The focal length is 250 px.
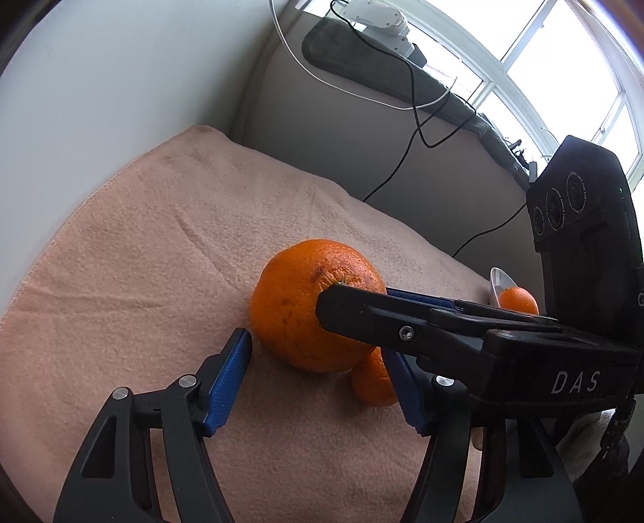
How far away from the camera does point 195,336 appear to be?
11.1 cm

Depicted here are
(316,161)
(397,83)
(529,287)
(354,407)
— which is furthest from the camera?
(529,287)

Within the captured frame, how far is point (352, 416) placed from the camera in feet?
0.400

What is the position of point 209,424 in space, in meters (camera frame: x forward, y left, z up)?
(0.059, 0.033, -0.047)

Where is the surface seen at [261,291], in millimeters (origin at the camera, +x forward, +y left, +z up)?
(114, 26, -11)

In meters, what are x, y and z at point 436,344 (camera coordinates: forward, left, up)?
(0.061, -0.034, -0.022)

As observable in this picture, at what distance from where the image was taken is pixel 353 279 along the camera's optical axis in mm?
113

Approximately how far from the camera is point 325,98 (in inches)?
12.16

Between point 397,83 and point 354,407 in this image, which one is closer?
point 354,407

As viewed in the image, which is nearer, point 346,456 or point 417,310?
point 417,310

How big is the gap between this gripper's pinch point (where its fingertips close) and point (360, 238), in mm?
122

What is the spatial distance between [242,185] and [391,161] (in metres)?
0.270

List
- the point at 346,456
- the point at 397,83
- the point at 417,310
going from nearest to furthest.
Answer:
the point at 417,310 < the point at 346,456 < the point at 397,83

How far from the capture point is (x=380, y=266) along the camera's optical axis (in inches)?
8.53

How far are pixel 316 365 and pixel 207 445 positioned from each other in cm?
6.5

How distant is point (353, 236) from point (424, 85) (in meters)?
0.279

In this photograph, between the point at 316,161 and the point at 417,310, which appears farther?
the point at 316,161

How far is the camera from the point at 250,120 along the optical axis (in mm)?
342

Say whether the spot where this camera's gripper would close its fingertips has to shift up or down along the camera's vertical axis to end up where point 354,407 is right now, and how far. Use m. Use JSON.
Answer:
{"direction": "down", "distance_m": 0.047}

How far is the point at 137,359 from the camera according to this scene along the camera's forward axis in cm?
8.7

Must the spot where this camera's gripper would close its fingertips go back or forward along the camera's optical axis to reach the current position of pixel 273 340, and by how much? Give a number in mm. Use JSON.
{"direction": "back", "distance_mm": 22}

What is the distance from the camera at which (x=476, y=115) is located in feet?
0.947

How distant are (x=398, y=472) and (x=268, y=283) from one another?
13.8cm

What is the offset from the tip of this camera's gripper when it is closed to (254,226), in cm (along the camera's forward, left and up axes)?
(4.4, 4.6, 6.5)

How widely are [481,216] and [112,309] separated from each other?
1.822 feet

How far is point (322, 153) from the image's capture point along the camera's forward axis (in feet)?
1.223

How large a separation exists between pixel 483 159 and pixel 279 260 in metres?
0.422
